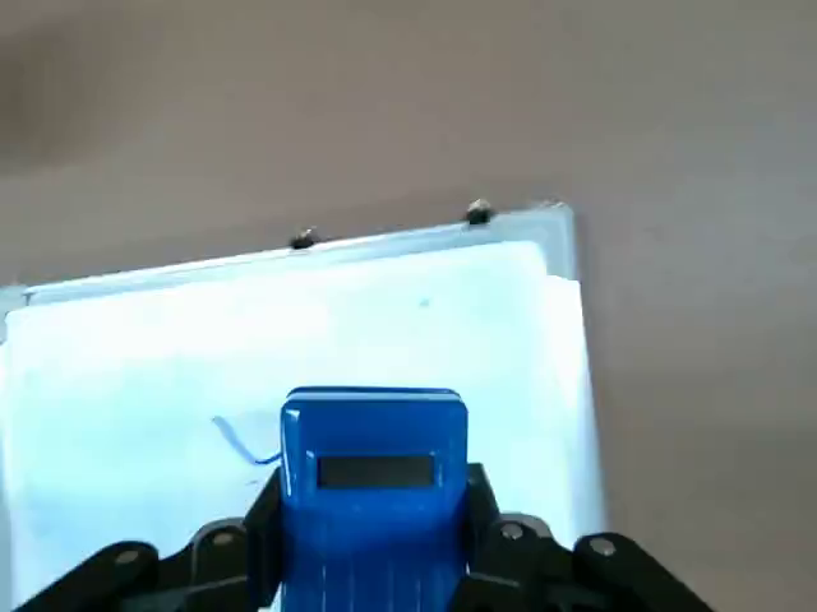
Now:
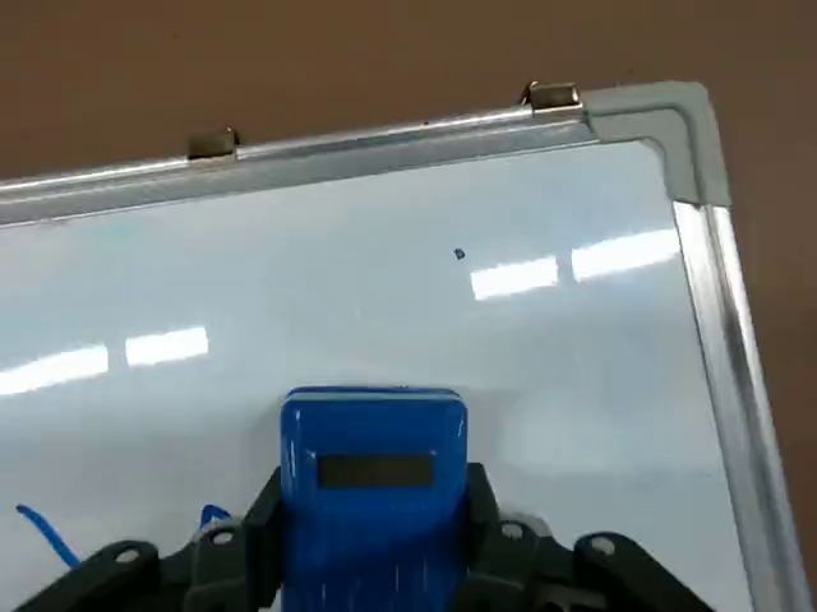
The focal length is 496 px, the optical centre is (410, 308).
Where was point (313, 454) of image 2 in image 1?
moved
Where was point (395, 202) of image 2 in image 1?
[390, 274]
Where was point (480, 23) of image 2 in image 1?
[449, 163]
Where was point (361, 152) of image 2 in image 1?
[373, 246]
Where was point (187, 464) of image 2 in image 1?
hidden
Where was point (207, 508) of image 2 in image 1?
hidden
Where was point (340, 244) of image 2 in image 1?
[361, 296]
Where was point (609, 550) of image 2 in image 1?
on the gripper
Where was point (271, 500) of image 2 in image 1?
on the gripper
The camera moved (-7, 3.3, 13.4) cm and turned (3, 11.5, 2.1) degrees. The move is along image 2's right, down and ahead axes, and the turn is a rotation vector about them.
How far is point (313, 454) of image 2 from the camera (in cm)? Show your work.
In image 1: it moved, so can't triangulate
Estimated depth: about 12.8 cm
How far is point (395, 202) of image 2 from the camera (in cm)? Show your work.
In image 1: (390, 274)
Lens distortion: small
Corrected for the turn = (390, 274) rotated by (-3, -11.5, -2.1) degrees = (287, 302)
Parallax in x = 287 - 395 = -108 px
Pixels from centre = 287 - 410 = -123 px
Depth = (focal length * move right - pixels from centre * move ahead) / parallax = (496 * (-7) - (-123) * 13.4) / (-108) = (-3472 - (-1648.2)) / (-108) = -1823.8 / (-108) = 16.9 cm
